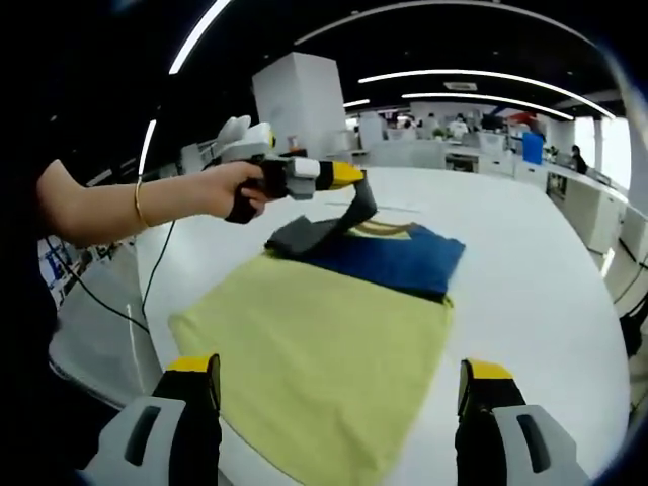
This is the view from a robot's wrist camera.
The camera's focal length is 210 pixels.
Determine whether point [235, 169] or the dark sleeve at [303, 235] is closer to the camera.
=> point [235, 169]
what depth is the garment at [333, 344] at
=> 21.3 cm
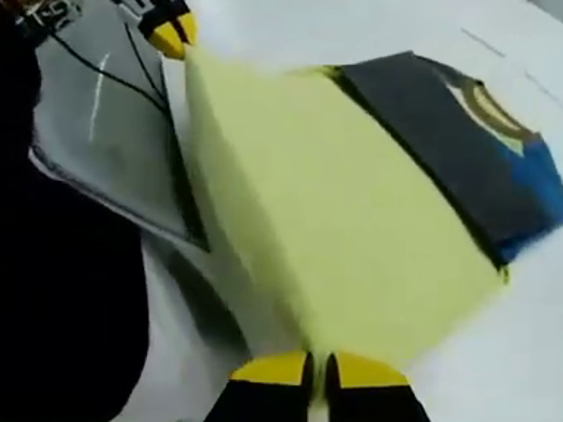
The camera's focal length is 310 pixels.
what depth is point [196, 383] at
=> 22.9 cm
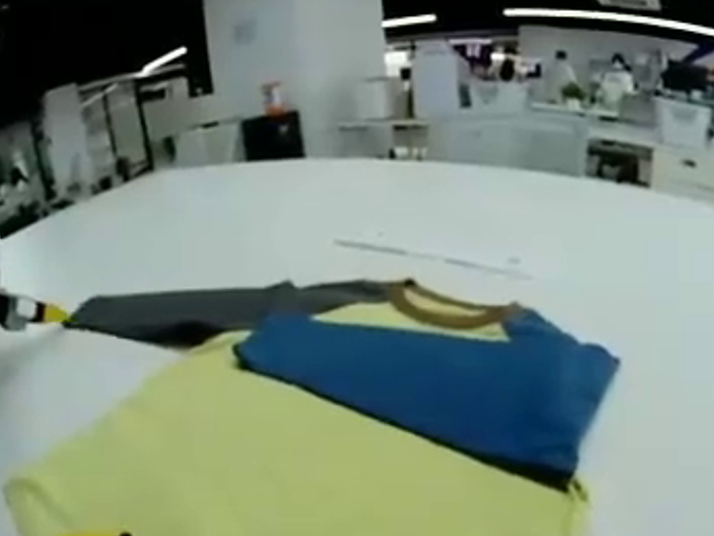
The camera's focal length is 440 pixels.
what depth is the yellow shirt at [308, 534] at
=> 21.0 cm
